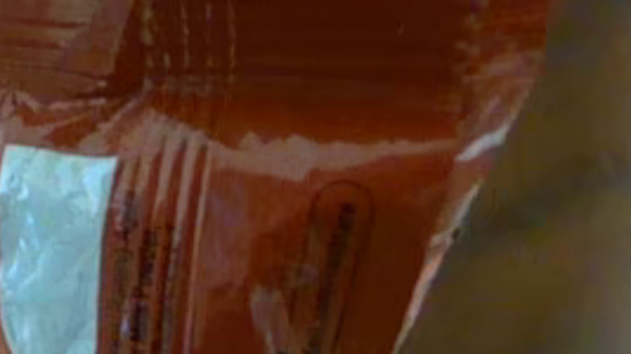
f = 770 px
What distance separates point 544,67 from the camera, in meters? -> 0.085 m
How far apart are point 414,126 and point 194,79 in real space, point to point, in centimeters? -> 1.7 cm
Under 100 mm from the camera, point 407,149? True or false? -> true
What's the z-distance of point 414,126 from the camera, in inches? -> 2.5 in
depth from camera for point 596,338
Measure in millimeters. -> 90 mm
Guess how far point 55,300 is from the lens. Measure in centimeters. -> 5.9 cm
